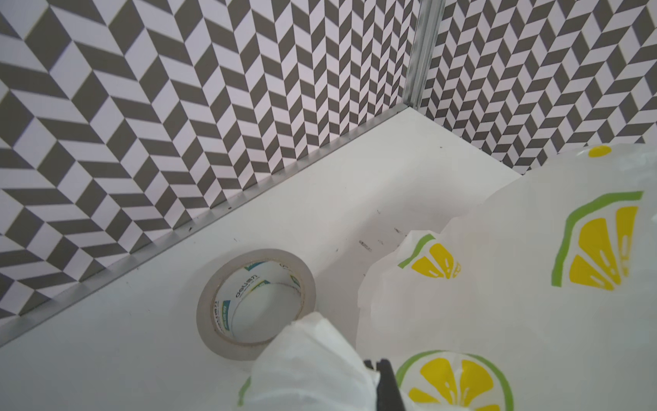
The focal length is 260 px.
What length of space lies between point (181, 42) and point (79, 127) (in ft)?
0.358

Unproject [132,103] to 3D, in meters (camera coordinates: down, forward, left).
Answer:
(-0.086, 0.269, 0.175)

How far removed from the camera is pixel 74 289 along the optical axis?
1.017ft

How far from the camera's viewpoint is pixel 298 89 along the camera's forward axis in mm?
382

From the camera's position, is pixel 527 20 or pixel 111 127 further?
pixel 527 20

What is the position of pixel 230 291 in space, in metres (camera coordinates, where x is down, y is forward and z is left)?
(0.083, 0.269, 0.095)

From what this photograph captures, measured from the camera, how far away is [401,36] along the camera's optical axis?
1.555 ft

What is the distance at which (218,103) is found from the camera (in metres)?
0.320

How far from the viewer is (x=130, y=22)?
242 mm

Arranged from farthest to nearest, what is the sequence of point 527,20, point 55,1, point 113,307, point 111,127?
point 527,20
point 113,307
point 111,127
point 55,1

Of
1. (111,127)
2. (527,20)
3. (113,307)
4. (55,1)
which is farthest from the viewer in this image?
(527,20)

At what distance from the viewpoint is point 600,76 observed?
338 millimetres

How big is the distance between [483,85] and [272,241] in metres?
0.468

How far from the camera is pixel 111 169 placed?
0.933 feet

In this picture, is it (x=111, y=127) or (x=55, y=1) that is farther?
(x=111, y=127)

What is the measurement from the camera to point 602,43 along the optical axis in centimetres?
32.3

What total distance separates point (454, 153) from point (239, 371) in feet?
1.492

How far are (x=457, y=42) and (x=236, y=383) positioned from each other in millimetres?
601

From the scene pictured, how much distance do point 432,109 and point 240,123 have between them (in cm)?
43.0

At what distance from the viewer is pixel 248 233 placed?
0.357m

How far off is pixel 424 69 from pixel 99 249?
0.588m

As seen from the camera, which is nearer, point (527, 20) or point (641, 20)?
point (641, 20)

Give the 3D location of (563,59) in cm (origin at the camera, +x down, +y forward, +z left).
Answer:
(-21.3, 36.4, -36.3)
